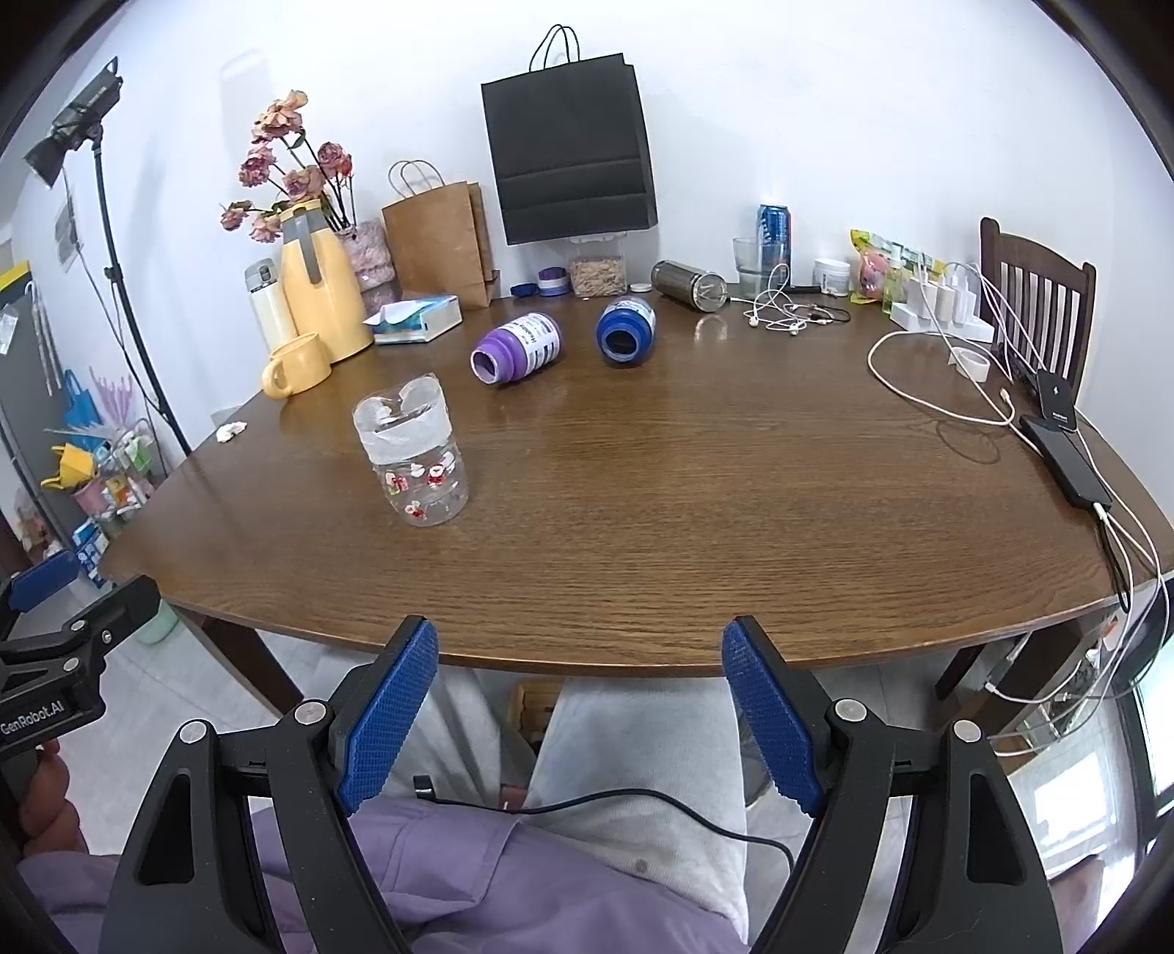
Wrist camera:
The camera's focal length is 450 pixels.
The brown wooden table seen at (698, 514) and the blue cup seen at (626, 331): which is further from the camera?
the blue cup
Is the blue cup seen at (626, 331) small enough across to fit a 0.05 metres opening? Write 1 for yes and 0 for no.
0
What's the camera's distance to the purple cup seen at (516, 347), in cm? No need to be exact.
I'd estimate 45 centimetres.
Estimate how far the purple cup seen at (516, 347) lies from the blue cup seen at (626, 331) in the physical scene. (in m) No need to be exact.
I'd say 0.12 metres.
